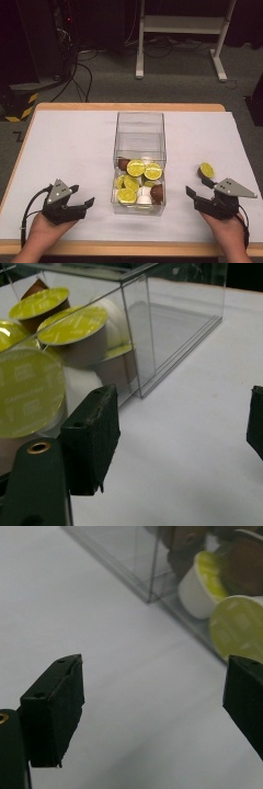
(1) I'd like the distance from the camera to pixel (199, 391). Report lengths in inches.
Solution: about 9.0 inches
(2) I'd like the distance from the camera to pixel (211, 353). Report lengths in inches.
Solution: about 10.8 inches
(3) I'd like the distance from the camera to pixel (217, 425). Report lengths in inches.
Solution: about 7.7 inches
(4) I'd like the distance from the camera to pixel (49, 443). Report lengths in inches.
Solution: about 2.8 inches
